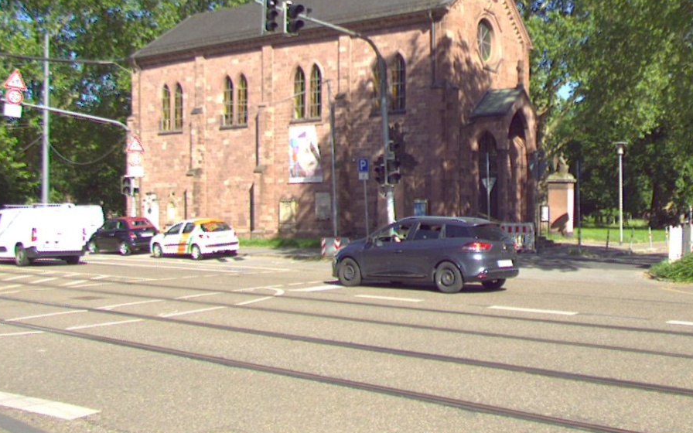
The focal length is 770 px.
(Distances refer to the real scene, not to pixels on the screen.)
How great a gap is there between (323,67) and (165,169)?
11323 mm

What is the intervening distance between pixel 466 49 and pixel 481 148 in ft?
14.2

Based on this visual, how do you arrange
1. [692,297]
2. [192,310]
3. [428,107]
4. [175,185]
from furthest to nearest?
[175,185]
[428,107]
[692,297]
[192,310]

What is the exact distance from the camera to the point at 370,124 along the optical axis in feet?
110

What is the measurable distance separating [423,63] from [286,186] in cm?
888

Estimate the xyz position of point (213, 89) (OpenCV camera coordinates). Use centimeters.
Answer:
(-639, -613, 3920)

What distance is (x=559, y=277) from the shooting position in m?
19.6

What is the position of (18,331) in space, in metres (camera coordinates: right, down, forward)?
(-4.72, 1.62, 12.10)

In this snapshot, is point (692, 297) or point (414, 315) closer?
point (414, 315)

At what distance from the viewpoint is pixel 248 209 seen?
3778 cm

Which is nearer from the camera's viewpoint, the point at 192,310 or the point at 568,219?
the point at 192,310

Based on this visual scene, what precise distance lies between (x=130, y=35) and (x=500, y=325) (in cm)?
4463

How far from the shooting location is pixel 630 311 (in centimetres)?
1280

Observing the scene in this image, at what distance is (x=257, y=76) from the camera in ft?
123

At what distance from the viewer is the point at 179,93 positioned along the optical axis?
134 feet

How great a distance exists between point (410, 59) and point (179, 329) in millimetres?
22469

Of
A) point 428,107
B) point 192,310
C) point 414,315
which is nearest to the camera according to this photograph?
point 414,315

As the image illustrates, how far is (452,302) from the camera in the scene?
14655mm

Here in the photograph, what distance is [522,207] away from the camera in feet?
121

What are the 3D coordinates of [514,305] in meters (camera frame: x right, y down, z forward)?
(3.12, 1.60, 14.01)

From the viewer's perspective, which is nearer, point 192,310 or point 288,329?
point 288,329

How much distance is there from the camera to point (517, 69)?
1444 inches

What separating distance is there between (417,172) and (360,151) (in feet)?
16.0
